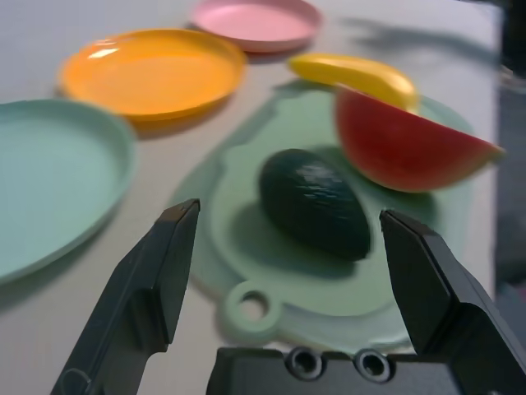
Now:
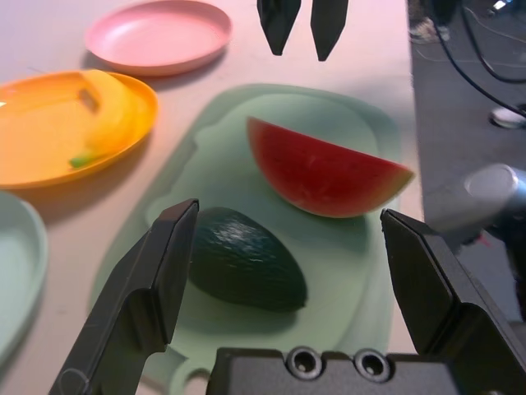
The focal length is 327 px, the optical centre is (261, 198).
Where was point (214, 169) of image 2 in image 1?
[288, 134]
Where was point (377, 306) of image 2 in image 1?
hidden
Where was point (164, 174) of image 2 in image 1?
[242, 130]
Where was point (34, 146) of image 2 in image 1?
[132, 86]
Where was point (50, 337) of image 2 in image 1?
[125, 236]
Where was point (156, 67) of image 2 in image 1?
[249, 42]
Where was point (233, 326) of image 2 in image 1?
[289, 262]
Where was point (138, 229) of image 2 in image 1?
[213, 168]
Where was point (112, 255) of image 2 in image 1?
[186, 185]
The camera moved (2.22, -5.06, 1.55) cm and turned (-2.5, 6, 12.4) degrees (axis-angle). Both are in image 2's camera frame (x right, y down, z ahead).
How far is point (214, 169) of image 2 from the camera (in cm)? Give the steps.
Same point in image 1: (288, 134)
Lens distortion: small
Without the rotation = (288, 134) rotated by (2.5, -6, -12.4) degrees = (238, 119)
Shift in y = 119 - 169 = -50 px
Pixels from centre = 119 - 198 = -79 px
Depth = (focal length · move down - pixels from centre · move ahead) / shift = (327 · (-5.06) - (-79) · 1.55) / (-50) = (-1654.62 - (-122.45)) / (-50) = -1532.17 / (-50) = 30.6 cm
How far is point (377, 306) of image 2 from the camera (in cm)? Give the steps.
Same point in image 1: hidden, so can't triangulate
Depth by eye ≈ 21.6 cm
